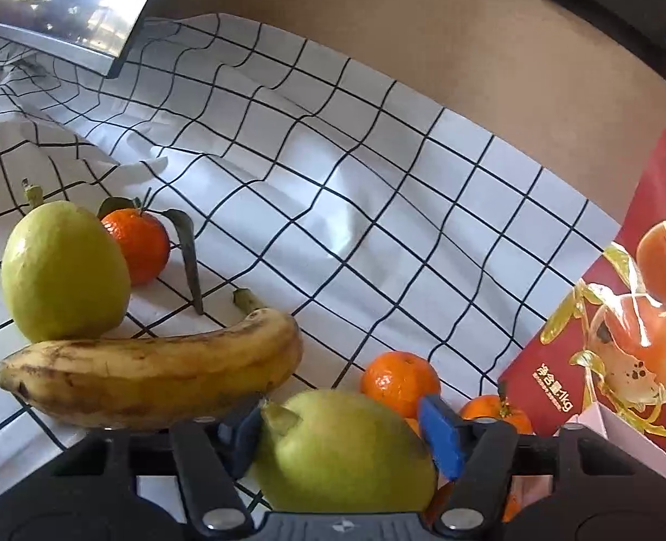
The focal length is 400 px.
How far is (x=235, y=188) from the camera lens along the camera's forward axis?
0.285m

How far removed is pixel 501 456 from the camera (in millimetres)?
72

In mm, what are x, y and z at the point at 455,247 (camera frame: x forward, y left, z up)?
(308, -96, 19)

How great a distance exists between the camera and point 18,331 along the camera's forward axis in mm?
147

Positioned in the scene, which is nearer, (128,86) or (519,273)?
(519,273)

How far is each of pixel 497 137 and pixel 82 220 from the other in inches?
11.43

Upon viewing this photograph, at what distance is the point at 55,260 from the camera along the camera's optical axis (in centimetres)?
12.7

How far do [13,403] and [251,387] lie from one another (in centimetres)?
10.3

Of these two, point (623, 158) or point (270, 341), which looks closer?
point (270, 341)

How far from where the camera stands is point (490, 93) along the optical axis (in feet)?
0.951

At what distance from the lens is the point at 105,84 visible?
13.57 inches

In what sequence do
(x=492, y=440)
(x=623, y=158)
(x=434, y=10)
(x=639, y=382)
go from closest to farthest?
(x=492, y=440) → (x=639, y=382) → (x=623, y=158) → (x=434, y=10)

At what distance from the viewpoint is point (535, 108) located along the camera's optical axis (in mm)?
279

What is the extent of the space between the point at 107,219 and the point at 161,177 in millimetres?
100

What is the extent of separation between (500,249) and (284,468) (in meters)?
0.274

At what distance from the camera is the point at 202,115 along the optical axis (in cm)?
32.7

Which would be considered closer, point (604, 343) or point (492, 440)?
point (492, 440)

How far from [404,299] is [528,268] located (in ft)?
0.385

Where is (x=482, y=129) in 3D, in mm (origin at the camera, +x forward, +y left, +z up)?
(297, -118, 115)

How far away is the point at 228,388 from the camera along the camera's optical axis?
14.9 cm

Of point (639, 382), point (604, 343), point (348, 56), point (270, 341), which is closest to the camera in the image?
point (270, 341)

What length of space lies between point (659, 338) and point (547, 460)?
0.667 feet

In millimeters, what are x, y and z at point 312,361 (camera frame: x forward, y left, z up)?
(227, 12, -52)
